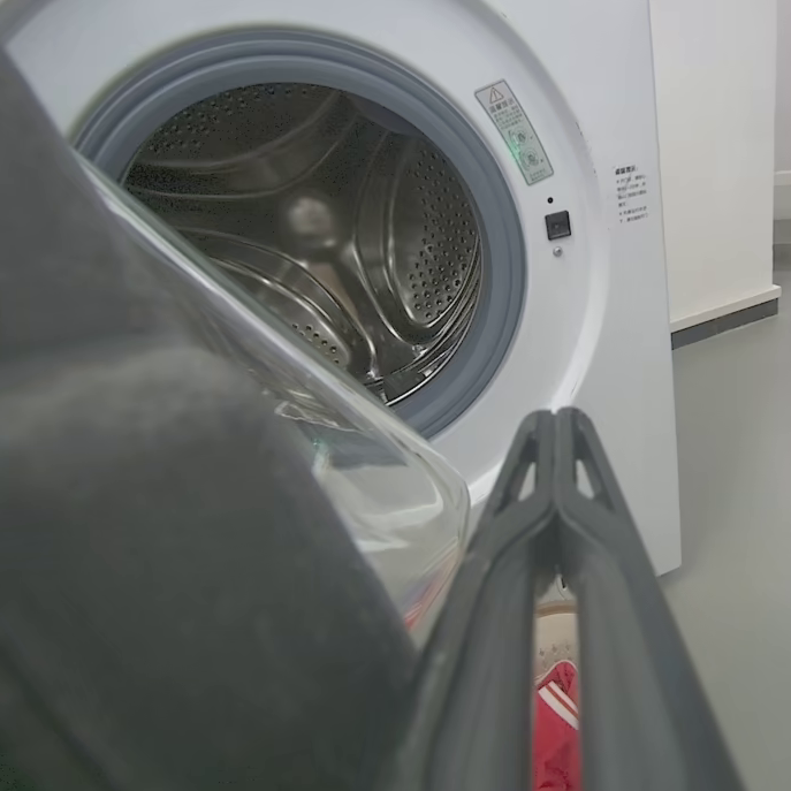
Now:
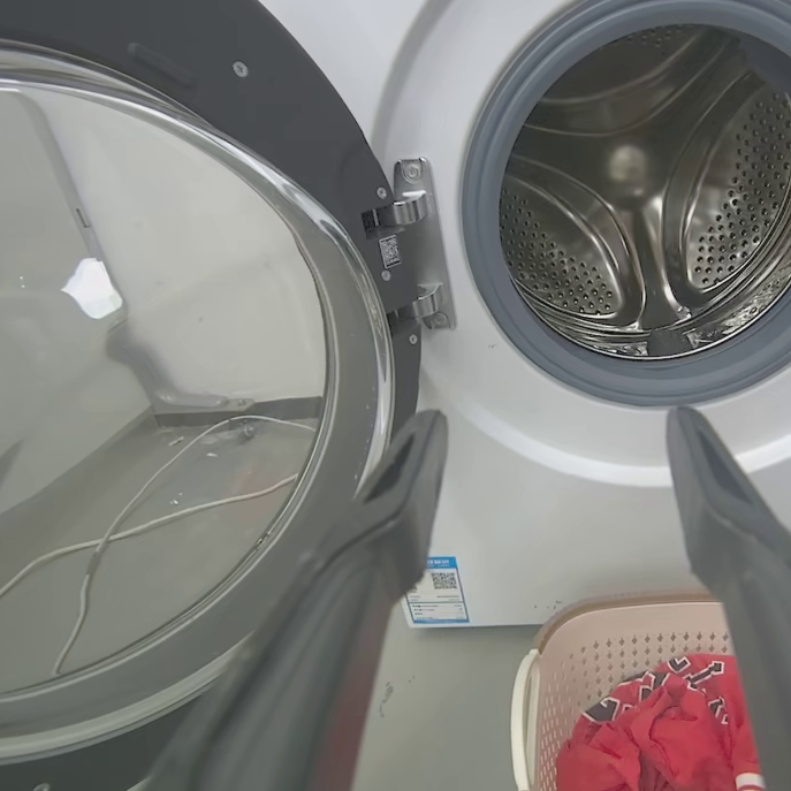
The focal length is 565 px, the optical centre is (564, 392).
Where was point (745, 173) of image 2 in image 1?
[433, 206]
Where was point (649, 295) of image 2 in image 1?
[377, 341]
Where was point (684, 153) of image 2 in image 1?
[363, 198]
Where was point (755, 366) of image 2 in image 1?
[454, 397]
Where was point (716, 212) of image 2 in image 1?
[418, 248]
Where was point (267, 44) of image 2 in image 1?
out of view
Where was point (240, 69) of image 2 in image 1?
out of view
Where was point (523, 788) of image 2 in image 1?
out of view
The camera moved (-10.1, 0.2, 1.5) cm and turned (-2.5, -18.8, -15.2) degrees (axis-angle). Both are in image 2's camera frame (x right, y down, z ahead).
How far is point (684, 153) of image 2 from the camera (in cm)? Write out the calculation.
Same point in image 1: (363, 198)
Lens distortion: small
With the camera's turn undone = (363, 198) rotated by (2.5, 18.8, 15.2) degrees = (611, 159)
Disparity in x = 611 - 684 = -73 px
Pixels from centre = 611 - 564 = 47 px
Depth = (focal length * move right - pixels from centre * move ahead) / disparity = (565 * (-10.1) - 47 * 1.5) / (-73) = (-5706.5 - 70.5) / (-73) = -5777 / (-73) = 79.1 cm
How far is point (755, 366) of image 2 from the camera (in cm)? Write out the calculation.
Same point in image 1: (454, 397)
Lens distortion: small
With the camera's turn undone = (454, 397) rotated by (2.5, 18.8, 15.2) degrees = (645, 368)
Disparity in x = 645 - 755 = -110 px
Pixels from centre = 645 - 564 = 81 px
Depth = (focal length * move right - pixels from centre * move ahead) / disparity = (565 * (-10.1) - 81 * 1.5) / (-110) = (-5706.5 - 121.5) / (-110) = -5828 / (-110) = 53.0 cm
